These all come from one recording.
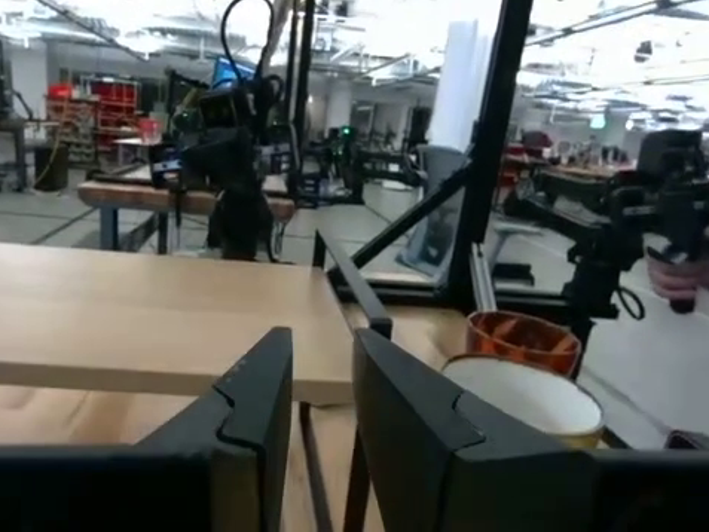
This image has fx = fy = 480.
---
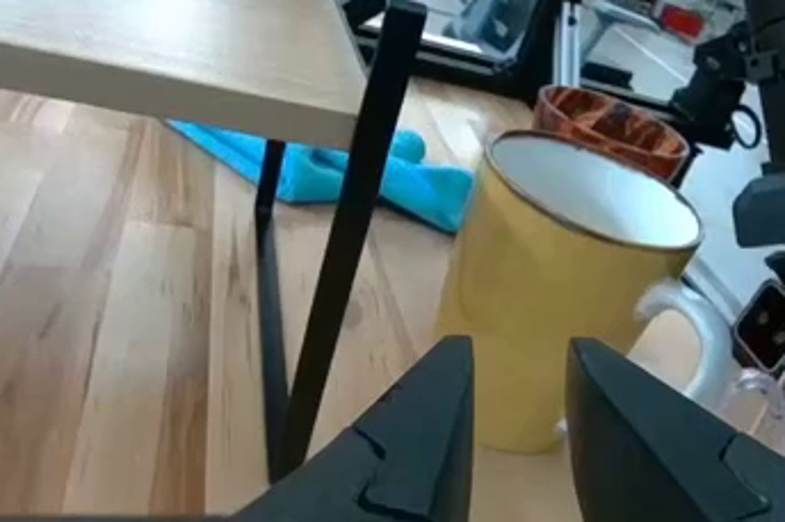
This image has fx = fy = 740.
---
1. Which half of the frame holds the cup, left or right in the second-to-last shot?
right
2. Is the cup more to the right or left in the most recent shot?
right
